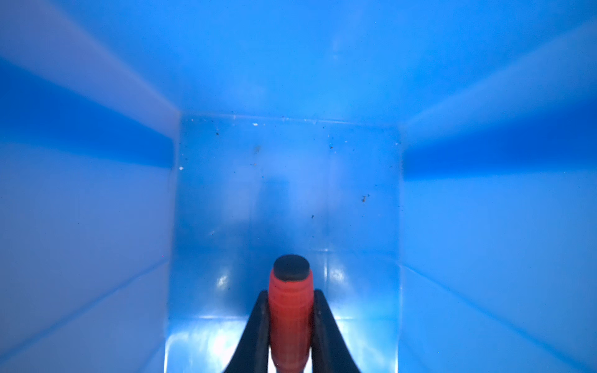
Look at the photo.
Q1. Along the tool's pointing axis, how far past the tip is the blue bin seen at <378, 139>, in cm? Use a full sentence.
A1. The remaining forward travel before the fingers are even with the blue bin seen at <378, 139> is 5 cm.

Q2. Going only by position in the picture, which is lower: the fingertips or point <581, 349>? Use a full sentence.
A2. In the picture, point <581, 349> appears lower than the fingertips.

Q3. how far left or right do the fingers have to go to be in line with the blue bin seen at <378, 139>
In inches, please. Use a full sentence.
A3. The sideways correction needed to align the end effector with the blue bin seen at <378, 139> is 2 in right.

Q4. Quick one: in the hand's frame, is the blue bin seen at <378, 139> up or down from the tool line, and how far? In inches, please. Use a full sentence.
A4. The up/down move of the end effector in its own frame that lines it up with the blue bin seen at <378, 139> is 2 in up.

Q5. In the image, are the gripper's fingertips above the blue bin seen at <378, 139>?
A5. No.

